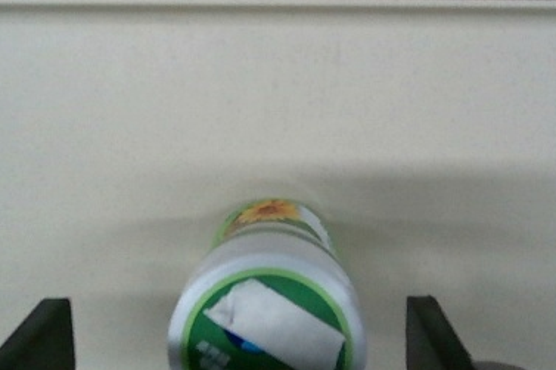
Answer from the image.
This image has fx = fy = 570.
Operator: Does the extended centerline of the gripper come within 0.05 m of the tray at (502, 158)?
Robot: No
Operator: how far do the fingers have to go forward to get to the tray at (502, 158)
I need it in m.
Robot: 0.085 m
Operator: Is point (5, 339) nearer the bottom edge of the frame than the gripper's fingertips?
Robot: Yes
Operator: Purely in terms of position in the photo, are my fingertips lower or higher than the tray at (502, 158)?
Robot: Lower
